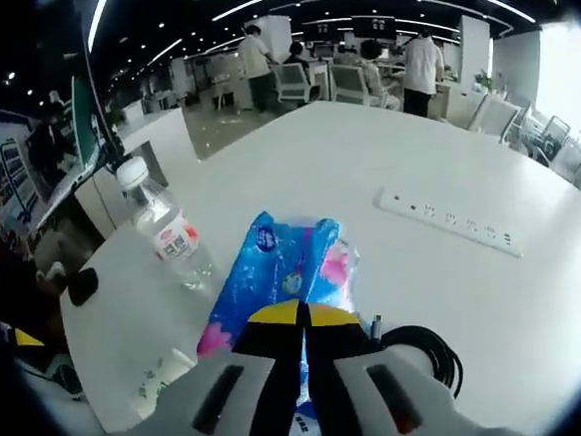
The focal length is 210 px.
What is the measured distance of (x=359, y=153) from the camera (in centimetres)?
45.1

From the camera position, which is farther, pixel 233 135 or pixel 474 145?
pixel 233 135

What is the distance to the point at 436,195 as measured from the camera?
0.318 metres

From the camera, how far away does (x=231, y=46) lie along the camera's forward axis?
3.698 m

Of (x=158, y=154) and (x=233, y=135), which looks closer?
(x=158, y=154)

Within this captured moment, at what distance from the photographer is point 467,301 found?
175 mm

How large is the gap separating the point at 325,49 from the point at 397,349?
138.00 inches

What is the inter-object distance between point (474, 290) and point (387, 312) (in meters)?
0.130

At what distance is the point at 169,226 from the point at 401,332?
250 millimetres

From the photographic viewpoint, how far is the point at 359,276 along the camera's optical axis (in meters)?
0.237

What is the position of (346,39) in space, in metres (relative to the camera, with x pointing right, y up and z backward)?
(0.748, 2.512, -2.098)

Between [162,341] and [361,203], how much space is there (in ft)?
1.175

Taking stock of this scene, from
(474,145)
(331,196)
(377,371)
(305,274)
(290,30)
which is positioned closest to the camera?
(377,371)

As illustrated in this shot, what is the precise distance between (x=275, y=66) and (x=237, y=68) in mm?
2320

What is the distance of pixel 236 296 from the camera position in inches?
5.28

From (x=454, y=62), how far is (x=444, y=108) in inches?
97.47

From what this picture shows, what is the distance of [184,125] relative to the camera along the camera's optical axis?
1.597 metres

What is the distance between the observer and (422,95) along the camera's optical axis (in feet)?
5.492

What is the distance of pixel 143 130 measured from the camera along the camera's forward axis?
1310 mm

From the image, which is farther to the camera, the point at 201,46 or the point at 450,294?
the point at 201,46

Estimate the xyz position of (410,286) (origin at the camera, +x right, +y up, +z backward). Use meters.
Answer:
(0.142, -0.084, -0.213)

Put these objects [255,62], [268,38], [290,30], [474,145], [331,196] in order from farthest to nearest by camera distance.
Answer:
[290,30]
[268,38]
[255,62]
[474,145]
[331,196]

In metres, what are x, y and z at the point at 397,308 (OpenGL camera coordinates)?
(0.117, -0.103, -0.198)
